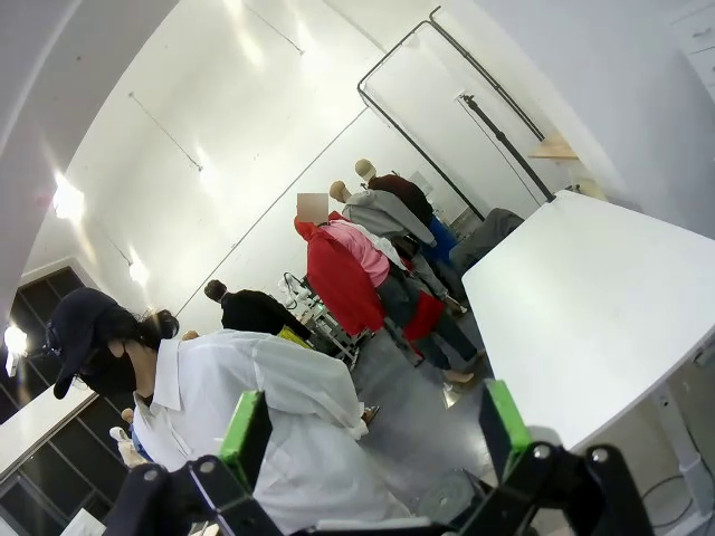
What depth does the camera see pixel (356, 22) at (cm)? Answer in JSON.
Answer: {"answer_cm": 478.6}
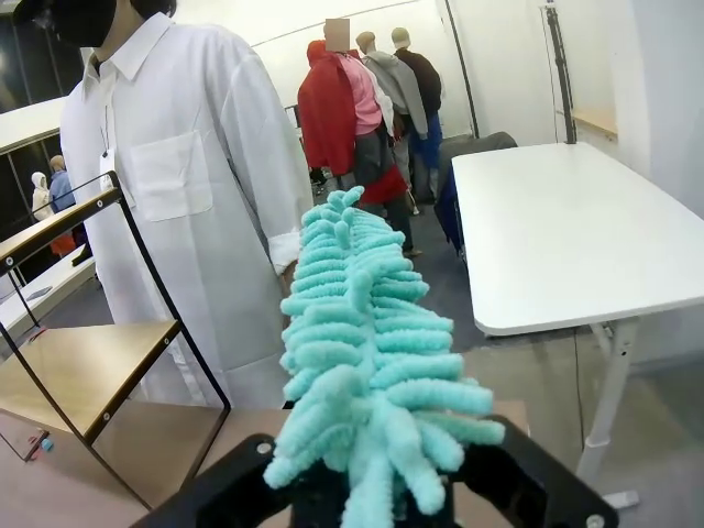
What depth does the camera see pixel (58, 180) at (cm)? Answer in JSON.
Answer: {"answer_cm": 366.2}
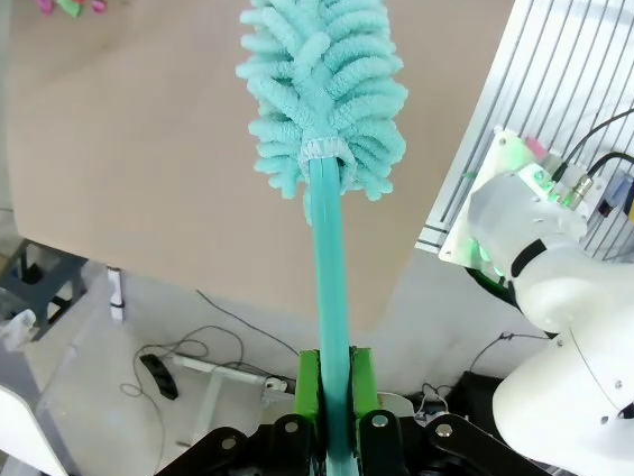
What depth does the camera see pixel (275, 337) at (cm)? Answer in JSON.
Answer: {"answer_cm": 181.8}
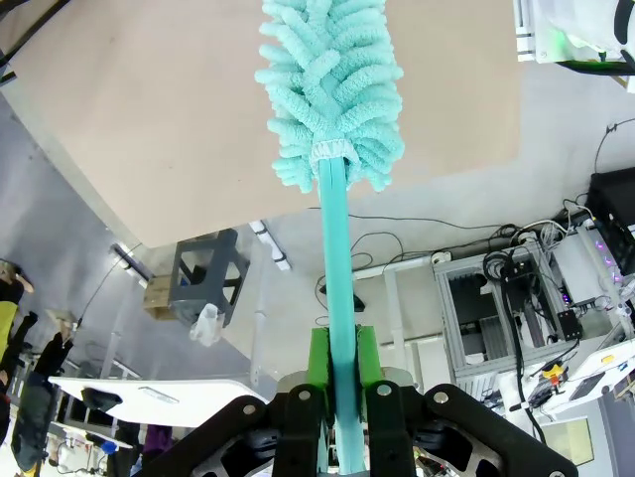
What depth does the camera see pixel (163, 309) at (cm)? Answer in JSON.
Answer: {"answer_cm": 207.5}
